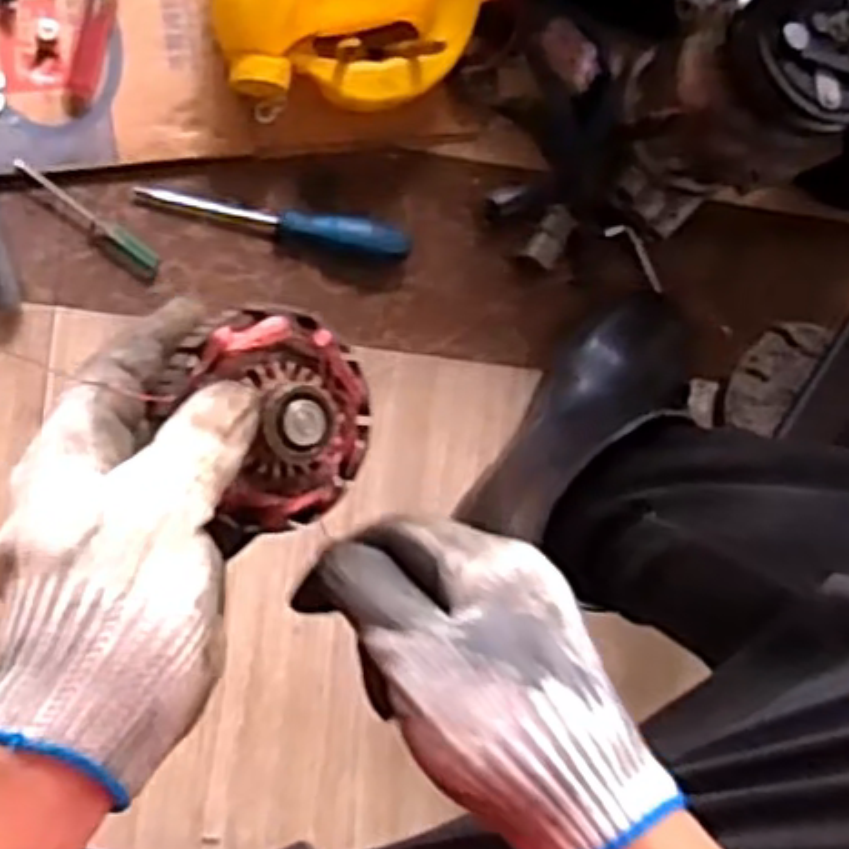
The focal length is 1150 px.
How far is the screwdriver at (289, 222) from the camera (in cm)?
82.4
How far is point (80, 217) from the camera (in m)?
0.801
